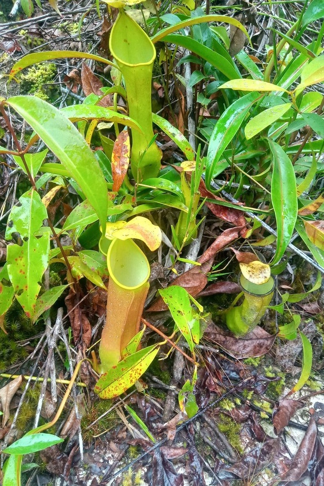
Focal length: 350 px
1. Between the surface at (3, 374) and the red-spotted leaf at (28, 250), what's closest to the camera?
the red-spotted leaf at (28, 250)
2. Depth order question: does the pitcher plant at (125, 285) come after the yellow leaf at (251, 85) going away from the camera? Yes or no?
yes
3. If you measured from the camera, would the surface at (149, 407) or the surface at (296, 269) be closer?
the surface at (149, 407)
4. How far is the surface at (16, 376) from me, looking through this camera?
43.0 centimetres
